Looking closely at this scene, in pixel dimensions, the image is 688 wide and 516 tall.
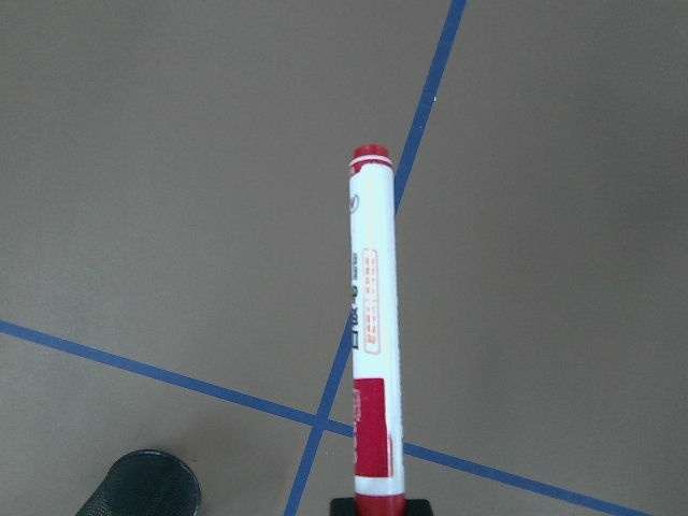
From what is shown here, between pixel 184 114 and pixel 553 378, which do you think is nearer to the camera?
pixel 184 114

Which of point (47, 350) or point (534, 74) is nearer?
point (534, 74)

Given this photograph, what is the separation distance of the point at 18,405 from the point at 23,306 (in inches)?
3.51

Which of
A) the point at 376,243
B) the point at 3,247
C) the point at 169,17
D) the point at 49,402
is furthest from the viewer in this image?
the point at 49,402

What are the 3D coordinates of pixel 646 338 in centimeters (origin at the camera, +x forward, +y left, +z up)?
(39.5, -24.0, -6.2)

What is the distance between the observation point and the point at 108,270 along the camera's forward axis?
39.7cm

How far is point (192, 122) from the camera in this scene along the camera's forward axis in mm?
372

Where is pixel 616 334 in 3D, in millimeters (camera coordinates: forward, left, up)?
(395, -216, -59)

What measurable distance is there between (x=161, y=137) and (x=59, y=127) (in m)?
0.078

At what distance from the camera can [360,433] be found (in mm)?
141

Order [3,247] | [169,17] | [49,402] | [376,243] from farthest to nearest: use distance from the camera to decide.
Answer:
[49,402], [3,247], [169,17], [376,243]

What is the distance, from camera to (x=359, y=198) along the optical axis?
154mm

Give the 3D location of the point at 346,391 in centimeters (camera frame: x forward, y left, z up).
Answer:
(41.2, -0.2, -10.9)

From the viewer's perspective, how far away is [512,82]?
1.183ft

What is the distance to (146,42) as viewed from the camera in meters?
0.362

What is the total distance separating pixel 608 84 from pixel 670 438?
290 millimetres

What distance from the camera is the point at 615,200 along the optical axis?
37.5cm

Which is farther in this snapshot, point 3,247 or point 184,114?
point 3,247

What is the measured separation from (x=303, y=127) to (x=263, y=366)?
19.3 cm

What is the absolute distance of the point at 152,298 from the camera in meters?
0.401

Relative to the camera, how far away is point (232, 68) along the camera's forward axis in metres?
0.364

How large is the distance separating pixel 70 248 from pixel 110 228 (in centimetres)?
3.7

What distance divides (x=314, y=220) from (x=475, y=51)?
0.170m
